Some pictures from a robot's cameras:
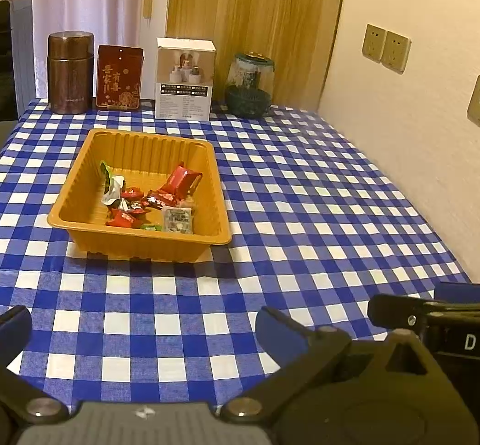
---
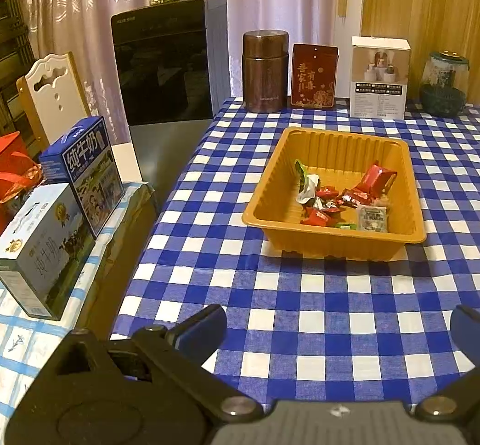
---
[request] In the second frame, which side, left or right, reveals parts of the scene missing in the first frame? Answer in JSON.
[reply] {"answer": "left"}
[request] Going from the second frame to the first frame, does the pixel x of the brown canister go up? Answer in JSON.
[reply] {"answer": "no"}
